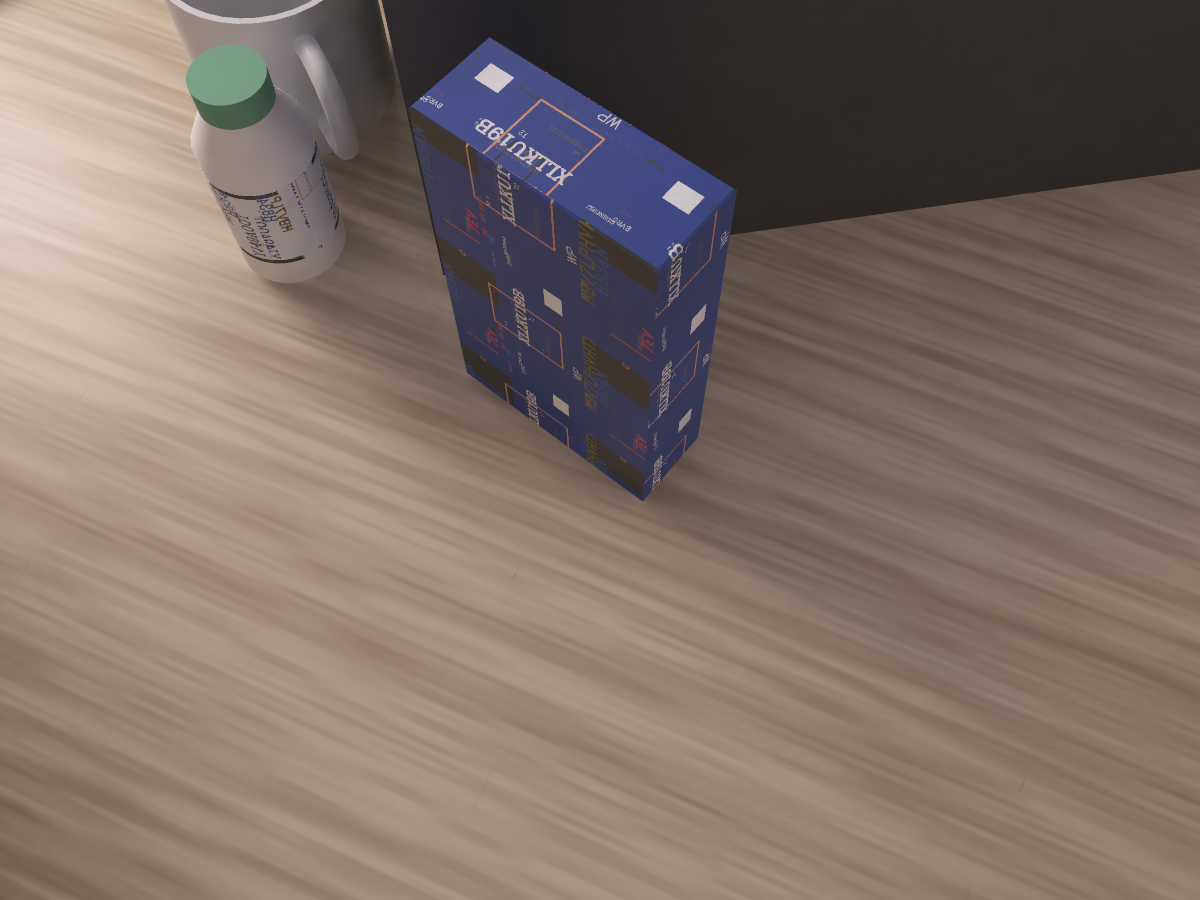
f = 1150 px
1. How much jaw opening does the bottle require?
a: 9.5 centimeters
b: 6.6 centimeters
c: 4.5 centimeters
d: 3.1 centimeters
c
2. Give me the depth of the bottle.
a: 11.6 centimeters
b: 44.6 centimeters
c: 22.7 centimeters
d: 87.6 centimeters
b
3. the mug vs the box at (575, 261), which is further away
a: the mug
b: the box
a
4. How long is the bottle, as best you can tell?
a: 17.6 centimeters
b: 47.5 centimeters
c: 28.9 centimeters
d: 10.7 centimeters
d
